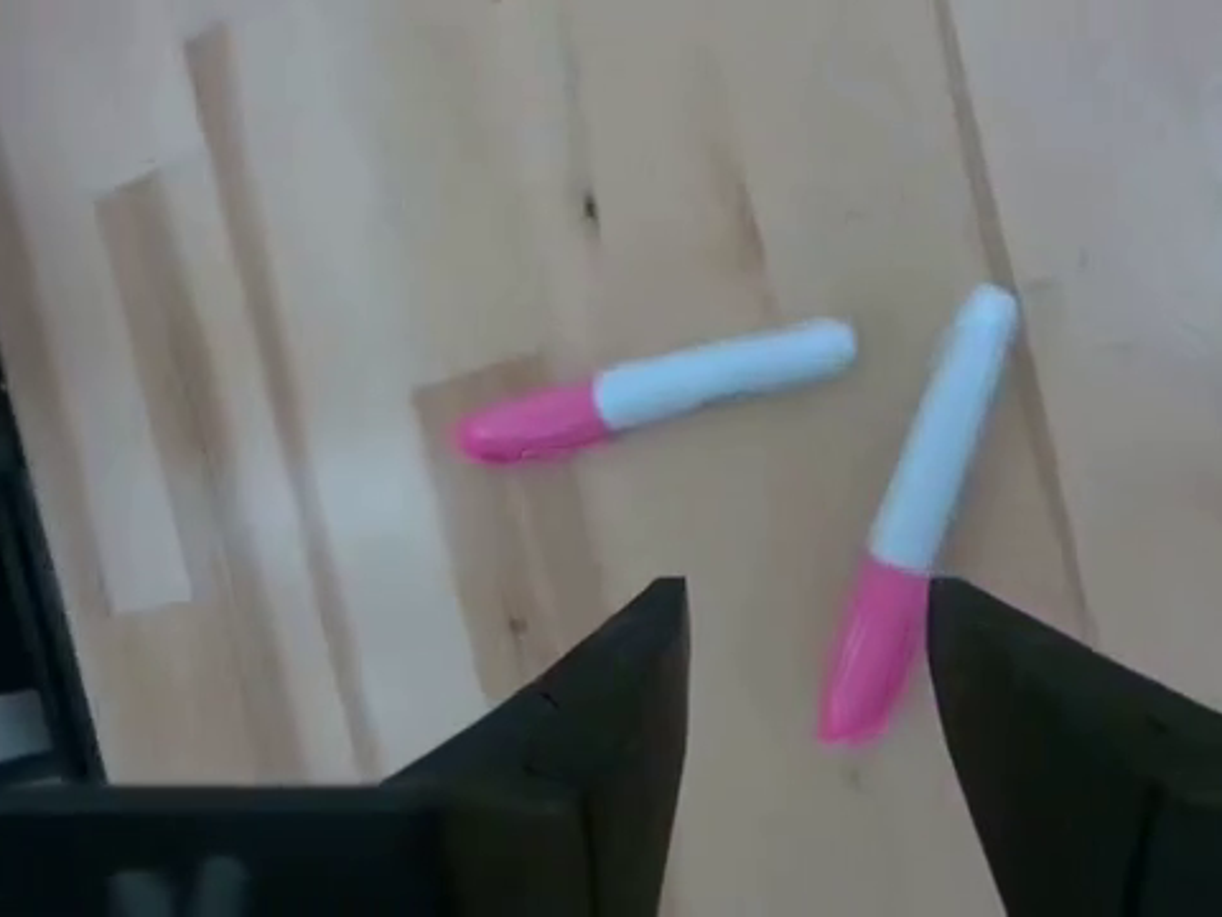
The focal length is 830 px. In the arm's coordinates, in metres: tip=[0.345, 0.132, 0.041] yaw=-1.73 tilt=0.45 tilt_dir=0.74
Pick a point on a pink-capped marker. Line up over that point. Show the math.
Pink-capped marker: pixel (882, 638)
Going straight down, the gripper lands at: (872, 546)
Gap right in the picture ~ 0.002 m
Gap up in the picture ~ -0.017 m
Picture right, in the arm's axes = (cos(yaw), sin(yaw)) = (cos(-1.73), sin(-1.73)) = (-0.159, -0.987)
Picture up, in the arm's axes = (-sin(yaw), cos(yaw)) = (0.987, -0.159)
Move = gap right * picture right + gap up * picture up = 0.002 * (-0.159, -0.987) + (-0.017) * (0.987, -0.159) = (-0.017, 0.001) m
Goal = tip + move = (0.345, 0.132) + (-0.017, 0.001) = (0.328, 0.133) m
Length of the move = sqrt((-0.017)**2 + 0.001**2) = 0.017 m
Lined up already (within 0.02 m)? 0.017 < 0.02, so yes
